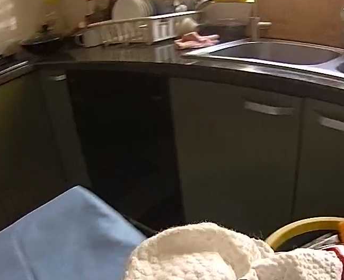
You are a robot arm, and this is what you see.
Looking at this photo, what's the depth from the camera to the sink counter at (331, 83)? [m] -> 0.60 metres.
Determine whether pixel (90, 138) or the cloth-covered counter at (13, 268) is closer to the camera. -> The cloth-covered counter at (13, 268).
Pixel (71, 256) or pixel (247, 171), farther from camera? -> Pixel (247, 171).
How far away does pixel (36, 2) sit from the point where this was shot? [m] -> 1.85 metres.
